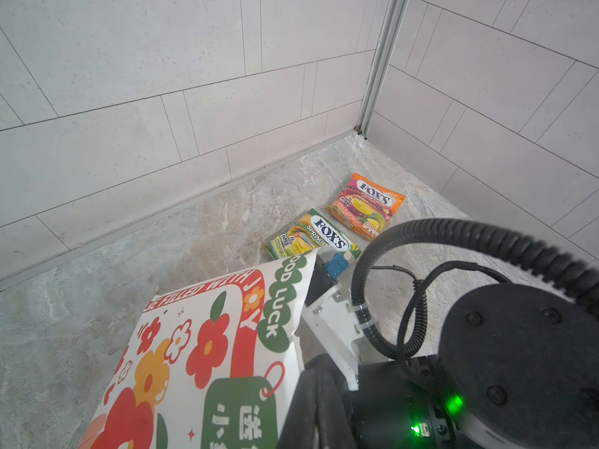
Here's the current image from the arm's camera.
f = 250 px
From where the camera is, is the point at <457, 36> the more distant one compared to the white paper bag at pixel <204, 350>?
Yep

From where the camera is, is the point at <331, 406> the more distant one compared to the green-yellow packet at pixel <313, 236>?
Nope

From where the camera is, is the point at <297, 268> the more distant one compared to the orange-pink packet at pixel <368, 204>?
Nope

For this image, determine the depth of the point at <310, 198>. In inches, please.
23.3 inches

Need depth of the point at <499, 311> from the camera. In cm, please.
9.8 centimeters

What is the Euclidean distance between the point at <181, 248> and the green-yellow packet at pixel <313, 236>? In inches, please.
9.8 inches

